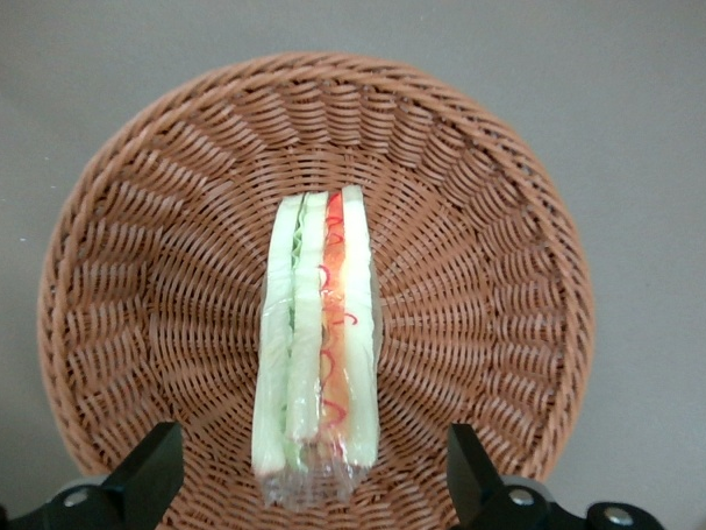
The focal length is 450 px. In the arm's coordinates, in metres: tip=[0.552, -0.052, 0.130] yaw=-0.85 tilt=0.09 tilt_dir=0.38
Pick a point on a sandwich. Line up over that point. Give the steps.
Sandwich: pixel (316, 345)
Going straight down, the gripper lands at: (319, 424)
Offset right in the picture ≈ -0.002 m
Offset up in the picture ≈ 0.027 m
Picture right, in the arm's axes = (cos(yaw), sin(yaw)) = (cos(-0.85), sin(-0.85)) = (0.660, -0.751)
Picture up, in the arm's axes = (-sin(yaw), cos(yaw)) = (0.751, 0.660)
Move = offset right * picture right + offset up * picture up = -0.002 * (0.660, -0.751) + 0.027 * (0.751, 0.660) = (0.019, 0.019) m
Goal = tip + move = (0.552, -0.052) + (0.019, 0.019) = (0.571, -0.033) m
Distance to move = sqrt(0.019^2 + 0.019^2) = 0.027 m
Lined up before the move (within 0.02 m)? 0.027 >= 0.02, so no
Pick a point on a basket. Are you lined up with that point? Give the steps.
Basket: pixel (129, 292)
Going straight down, the gripper lands at: (319, 424)
Offset right in the picture ≈ -0.117 m
Offset up in the picture ≈ 0.041 m
Picture right, in the arm's axes = (cos(yaw), sin(yaw)) = (cos(-0.85), sin(-0.85)) = (0.660, -0.751)
Picture up, in the arm's axes = (-sin(yaw), cos(yaw)) = (0.751, 0.660)
Move = offset right * picture right + offset up * picture up = -0.117 * (0.660, -0.751) + 0.041 * (0.751, 0.660) = (-0.046, 0.115) m
Goal = tip + move = (0.552, -0.052) + (-0.046, 0.115) = (0.506, 0.063) m
Distance to move = sqrt((-0.046)^2 + 0.115^2) = 0.124 m
Lined up (within 0.02 m)? 0.124 >= 0.02, so no
